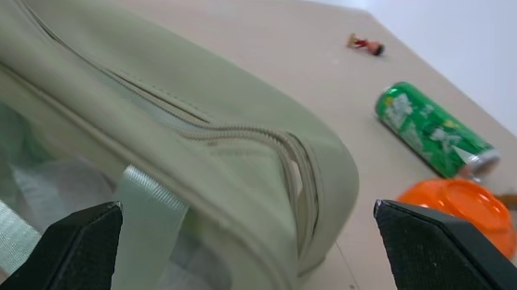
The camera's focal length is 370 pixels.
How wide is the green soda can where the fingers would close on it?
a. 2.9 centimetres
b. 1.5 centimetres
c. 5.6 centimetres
c. 5.6 centimetres
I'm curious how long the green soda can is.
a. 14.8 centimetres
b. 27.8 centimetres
a. 14.8 centimetres
